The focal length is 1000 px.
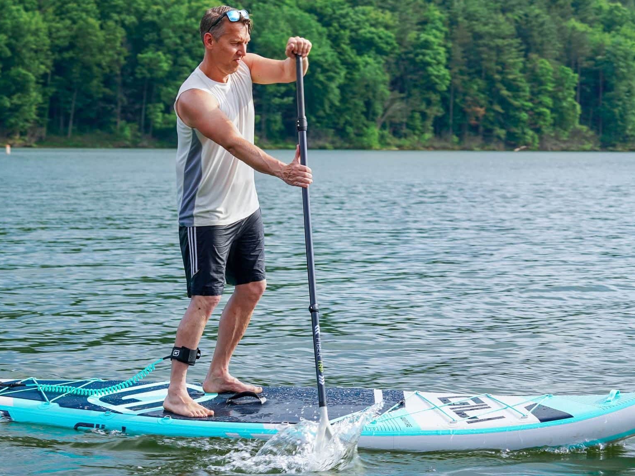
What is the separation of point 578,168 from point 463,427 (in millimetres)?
65817

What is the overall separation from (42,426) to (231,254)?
1.97m

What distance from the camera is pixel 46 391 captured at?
794 cm

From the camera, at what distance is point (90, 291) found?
14116 millimetres

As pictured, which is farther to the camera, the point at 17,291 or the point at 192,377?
the point at 17,291

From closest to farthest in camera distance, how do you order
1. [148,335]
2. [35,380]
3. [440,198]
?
1. [35,380]
2. [148,335]
3. [440,198]

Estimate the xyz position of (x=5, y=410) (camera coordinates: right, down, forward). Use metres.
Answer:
(-2.42, 1.34, 7.75)

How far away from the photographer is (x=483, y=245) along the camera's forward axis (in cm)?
2082

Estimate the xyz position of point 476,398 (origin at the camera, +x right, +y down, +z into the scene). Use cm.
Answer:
(121, 122, 757)

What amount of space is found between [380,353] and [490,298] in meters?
3.83

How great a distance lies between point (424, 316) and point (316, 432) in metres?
5.69

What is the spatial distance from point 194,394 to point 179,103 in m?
2.37

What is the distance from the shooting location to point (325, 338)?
11.1 m

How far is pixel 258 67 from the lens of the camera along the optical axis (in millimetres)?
7428

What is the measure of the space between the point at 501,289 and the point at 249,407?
313 inches

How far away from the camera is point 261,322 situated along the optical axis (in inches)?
475

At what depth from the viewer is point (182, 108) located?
22.4 ft

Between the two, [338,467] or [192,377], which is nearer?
[338,467]

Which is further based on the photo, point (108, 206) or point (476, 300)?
point (108, 206)

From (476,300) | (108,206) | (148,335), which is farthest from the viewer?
(108,206)

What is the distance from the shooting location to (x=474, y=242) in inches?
843

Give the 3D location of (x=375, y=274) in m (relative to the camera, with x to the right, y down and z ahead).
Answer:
(0.93, 0.59, 16.14)

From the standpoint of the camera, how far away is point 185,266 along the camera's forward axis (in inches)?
287
